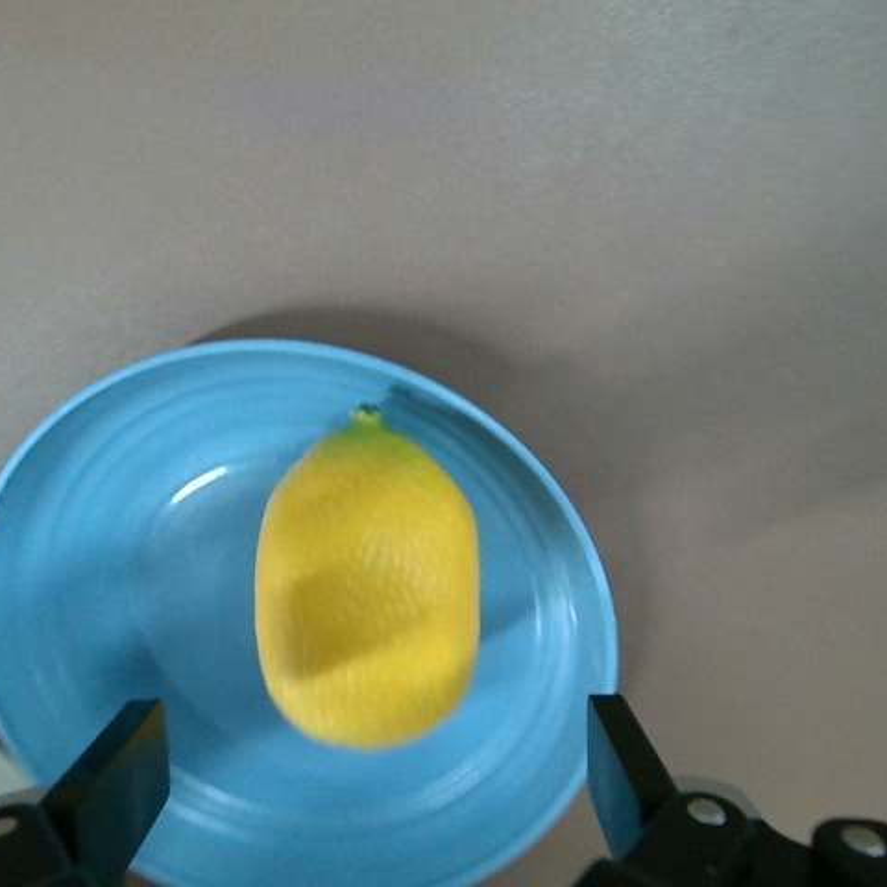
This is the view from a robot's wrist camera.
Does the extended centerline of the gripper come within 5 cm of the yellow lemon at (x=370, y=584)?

yes

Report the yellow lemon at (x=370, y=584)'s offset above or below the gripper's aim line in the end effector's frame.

up: 2.4 cm

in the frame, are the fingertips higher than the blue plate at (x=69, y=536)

no

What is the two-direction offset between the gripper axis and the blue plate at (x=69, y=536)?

left: 10.3 cm, up: 2.3 cm

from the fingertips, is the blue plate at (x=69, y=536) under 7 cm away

no

